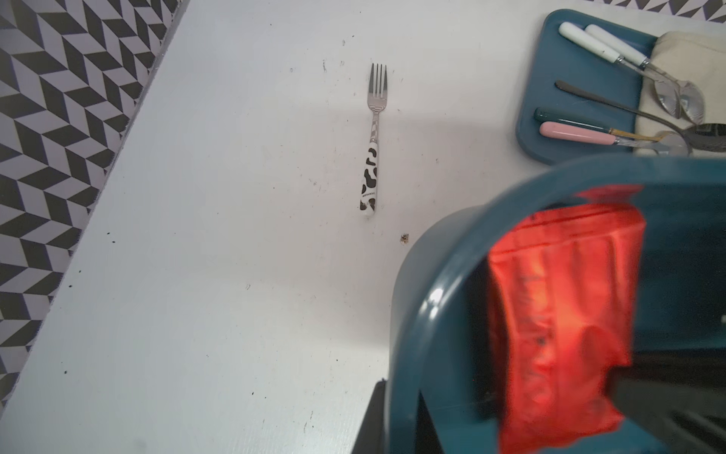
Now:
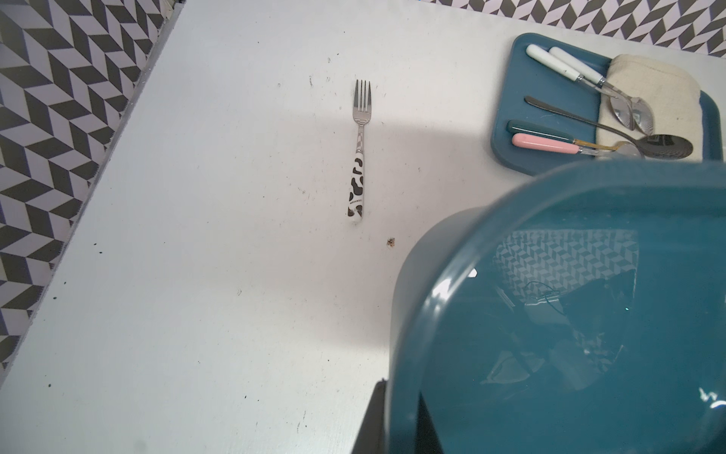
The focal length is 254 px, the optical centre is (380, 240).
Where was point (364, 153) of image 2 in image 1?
[378, 142]
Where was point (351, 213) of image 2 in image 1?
[363, 207]
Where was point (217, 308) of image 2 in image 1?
[226, 301]
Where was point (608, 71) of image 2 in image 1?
[653, 51]
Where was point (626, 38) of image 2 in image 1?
[675, 13]
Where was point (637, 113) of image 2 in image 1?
[685, 99]
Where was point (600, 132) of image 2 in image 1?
[641, 120]
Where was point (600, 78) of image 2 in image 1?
[643, 60]
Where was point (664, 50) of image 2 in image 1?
[720, 26]
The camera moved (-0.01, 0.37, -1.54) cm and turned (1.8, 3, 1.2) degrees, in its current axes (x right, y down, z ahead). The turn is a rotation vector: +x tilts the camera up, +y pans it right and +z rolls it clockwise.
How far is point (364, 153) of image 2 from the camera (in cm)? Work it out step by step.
In image 1: (378, 142)
Lens distortion: small
Corrected for the turn = (378, 142) rotated by (-1.8, -3, -1.2) degrees = (363, 151)
Parallax in y = 151 - 153 = -2 px, too small to triangulate
Depth ≈ 33.4 cm
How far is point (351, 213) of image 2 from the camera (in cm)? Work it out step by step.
In image 1: (363, 207)
Lens distortion: small
Corrected for the turn = (363, 207) rotated by (-1.8, -3, -1.2) degrees = (349, 215)
Parallax in x = 349 - 351 = -2 px, too small to triangulate
Depth ≈ 30.3 cm
